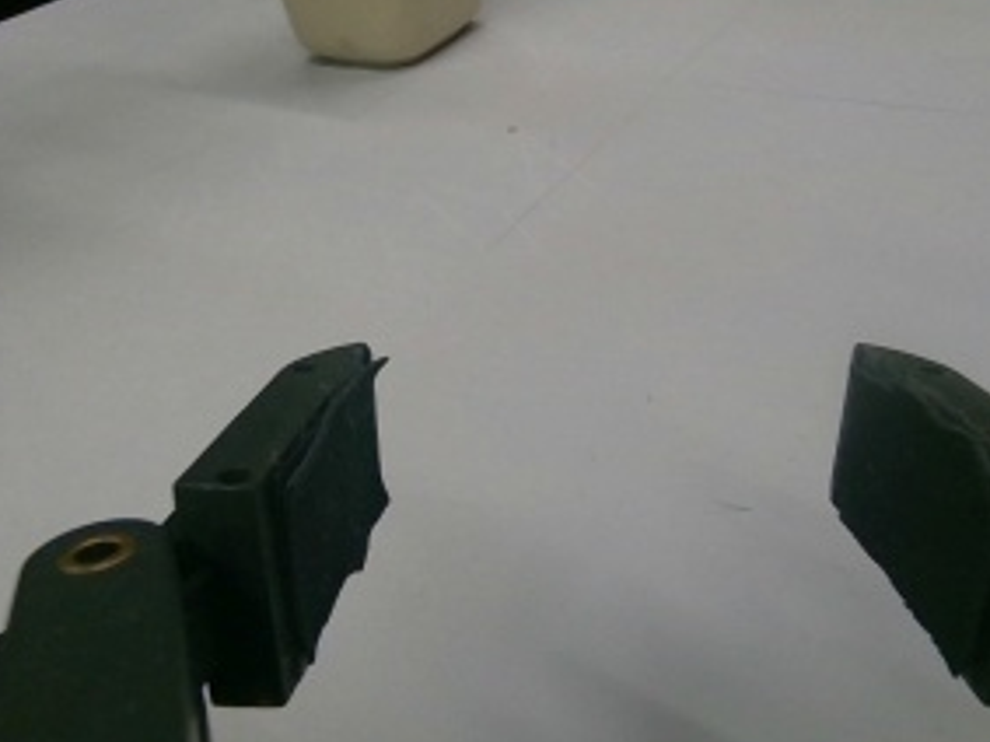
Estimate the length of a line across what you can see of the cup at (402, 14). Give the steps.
Physical span: about 9.2 cm
Edges: (288, 14), (477, 14)
Span in the image = 477 - 288 = 189 px
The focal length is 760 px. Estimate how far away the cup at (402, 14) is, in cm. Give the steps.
Depth = focal length * physical span / span in the image = 760 * 9.2 / 189 = 37.0 cm
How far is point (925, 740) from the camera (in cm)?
12.3
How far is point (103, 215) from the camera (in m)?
0.296
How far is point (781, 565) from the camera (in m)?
0.150
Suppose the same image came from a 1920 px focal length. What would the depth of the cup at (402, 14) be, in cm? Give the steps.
Depth = focal length * physical span / span in the image = 1920 * 9.2 / 189 = 93.5 cm
